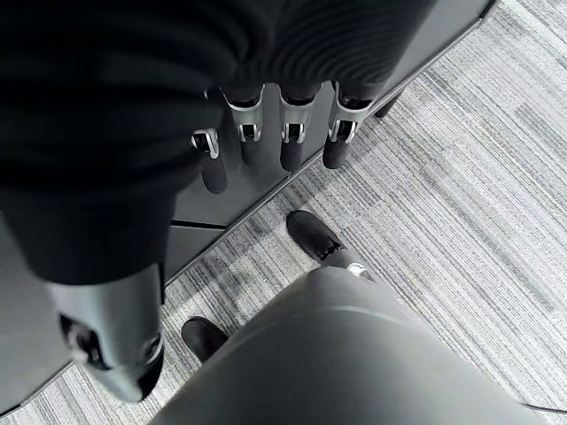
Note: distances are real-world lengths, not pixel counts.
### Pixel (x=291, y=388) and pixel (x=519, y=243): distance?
61.9 cm

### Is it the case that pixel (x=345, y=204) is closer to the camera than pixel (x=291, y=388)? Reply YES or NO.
NO

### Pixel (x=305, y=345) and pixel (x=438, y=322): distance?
52.3 cm

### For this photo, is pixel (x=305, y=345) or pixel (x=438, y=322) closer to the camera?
pixel (x=305, y=345)

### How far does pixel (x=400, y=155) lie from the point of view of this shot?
56.6 cm

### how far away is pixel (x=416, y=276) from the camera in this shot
53.9 cm

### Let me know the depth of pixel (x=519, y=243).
52.1 cm

